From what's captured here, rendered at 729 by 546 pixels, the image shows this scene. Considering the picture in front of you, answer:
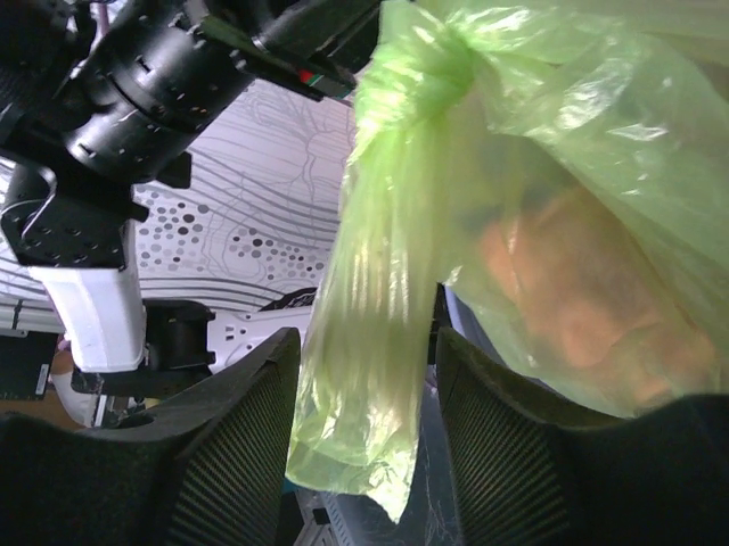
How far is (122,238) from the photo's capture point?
292 mm

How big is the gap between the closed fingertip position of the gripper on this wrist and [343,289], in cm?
1.7

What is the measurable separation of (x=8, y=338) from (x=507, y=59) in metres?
0.93

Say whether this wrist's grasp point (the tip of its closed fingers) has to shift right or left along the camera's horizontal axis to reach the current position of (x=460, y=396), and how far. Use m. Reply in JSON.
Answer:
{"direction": "right", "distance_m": 0.023}

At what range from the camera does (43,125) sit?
0.22 meters

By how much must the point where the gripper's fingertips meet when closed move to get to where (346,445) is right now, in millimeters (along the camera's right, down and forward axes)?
(-6, 38, 0)

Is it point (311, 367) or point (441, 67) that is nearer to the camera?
point (441, 67)

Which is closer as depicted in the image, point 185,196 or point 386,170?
point 386,170

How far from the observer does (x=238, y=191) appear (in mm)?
696

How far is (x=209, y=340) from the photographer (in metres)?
0.47

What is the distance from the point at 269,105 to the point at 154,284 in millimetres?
338

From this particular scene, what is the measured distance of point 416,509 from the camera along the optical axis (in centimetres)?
61.1

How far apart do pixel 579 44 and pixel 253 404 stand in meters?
0.12

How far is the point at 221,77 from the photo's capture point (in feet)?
0.67

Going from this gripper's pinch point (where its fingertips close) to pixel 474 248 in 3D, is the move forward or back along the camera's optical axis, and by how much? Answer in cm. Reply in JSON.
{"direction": "forward", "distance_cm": 3.4}

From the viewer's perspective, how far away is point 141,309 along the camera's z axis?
1.297 feet

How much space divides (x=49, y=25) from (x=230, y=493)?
222mm

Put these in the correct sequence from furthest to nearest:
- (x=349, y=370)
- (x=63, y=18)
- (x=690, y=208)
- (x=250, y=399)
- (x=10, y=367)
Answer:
1. (x=10, y=367)
2. (x=63, y=18)
3. (x=349, y=370)
4. (x=690, y=208)
5. (x=250, y=399)

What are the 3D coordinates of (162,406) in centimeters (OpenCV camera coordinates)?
(-3.8, 2.4, 8.2)

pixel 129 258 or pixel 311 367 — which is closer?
pixel 311 367

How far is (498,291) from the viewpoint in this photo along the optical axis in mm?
188

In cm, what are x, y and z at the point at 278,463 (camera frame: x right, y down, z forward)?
(-2.3, 4.8, 11.5)

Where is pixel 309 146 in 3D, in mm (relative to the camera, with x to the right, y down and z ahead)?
(-91, -213, 708)

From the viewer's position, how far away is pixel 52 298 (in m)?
0.32

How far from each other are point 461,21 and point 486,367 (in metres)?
0.10

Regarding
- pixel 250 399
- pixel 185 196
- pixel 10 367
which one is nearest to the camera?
pixel 250 399

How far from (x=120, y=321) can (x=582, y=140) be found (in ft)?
1.21
